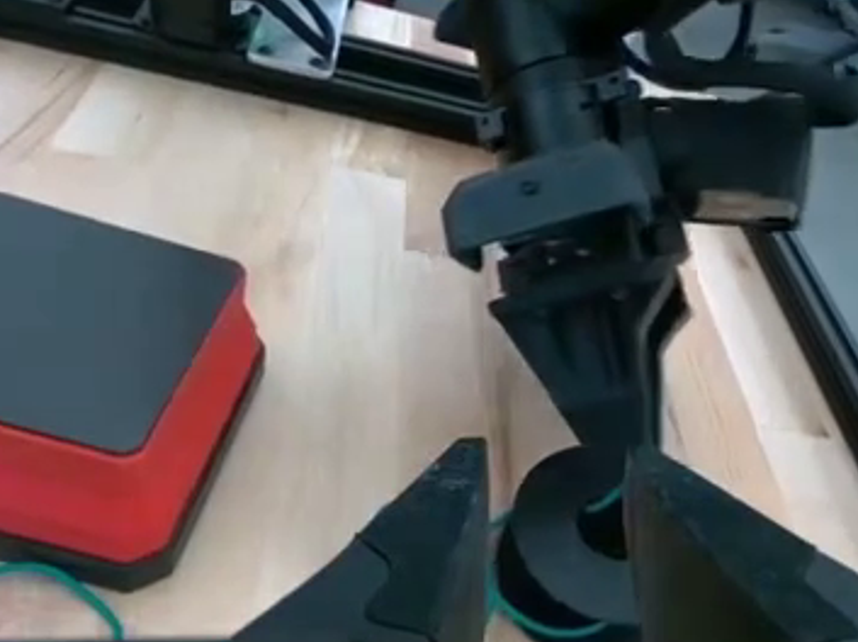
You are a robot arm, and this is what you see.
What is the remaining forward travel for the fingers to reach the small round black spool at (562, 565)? 11.7 cm
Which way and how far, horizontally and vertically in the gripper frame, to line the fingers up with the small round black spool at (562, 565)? 1.3 cm to the right; 10.2 cm down
